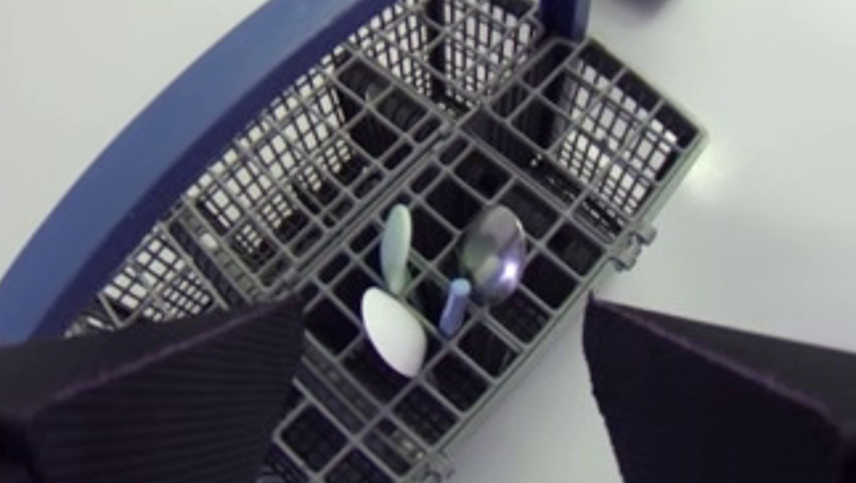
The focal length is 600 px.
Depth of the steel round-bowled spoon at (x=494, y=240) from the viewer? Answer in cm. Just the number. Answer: 18
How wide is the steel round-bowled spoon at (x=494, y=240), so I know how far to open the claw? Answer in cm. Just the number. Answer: 2
